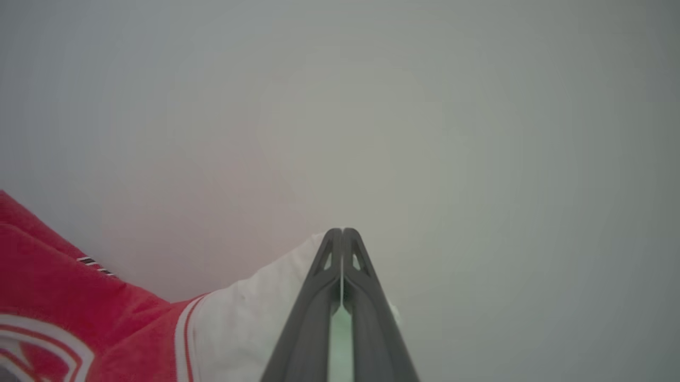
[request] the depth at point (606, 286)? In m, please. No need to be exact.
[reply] 0.18 meters
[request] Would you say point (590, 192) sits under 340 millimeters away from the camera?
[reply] yes
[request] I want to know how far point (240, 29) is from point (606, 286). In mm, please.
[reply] 325 millimeters
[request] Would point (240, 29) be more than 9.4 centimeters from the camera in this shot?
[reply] yes
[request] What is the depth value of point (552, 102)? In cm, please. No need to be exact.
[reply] 17 centimeters
